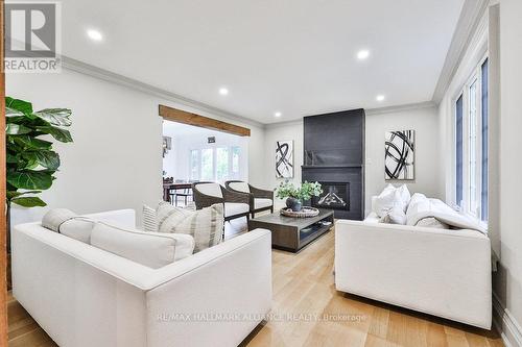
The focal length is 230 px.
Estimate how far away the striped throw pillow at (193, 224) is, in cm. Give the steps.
Endpoints: (156, 228), (223, 228)
True span ~ 37.4 cm
Apparent span = 223 - 156 = 67 px
Distance from the camera = focal length * true span / apparent span = 230 * 37.4 / 67 = 128.4 cm
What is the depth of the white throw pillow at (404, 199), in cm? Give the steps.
Endpoints: (400, 185), (406, 209)
True span ~ 31.6 cm
Apparent span = sqrt((406 - 400)**2 + (209 - 185)**2) = 25 px
Distance from the camera = focal length * true span / apparent span = 230 * 31.6 / 25 = 290.7 cm
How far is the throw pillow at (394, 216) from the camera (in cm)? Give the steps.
Endpoints: (380, 218), (406, 218)
True span ~ 20.5 cm
Apparent span = 406 - 380 = 26 px
Distance from the camera = focal length * true span / apparent span = 230 * 20.5 / 26 = 181.3 cm
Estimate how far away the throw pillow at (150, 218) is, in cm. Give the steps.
Endpoints: (149, 206), (148, 231)
True span ~ 17.1 cm
Apparent span = sqrt((149 - 148)**2 + (231 - 206)**2) = 25 px
Distance from the camera = focal length * true span / apparent span = 230 * 17.1 / 25 = 157.3 cm
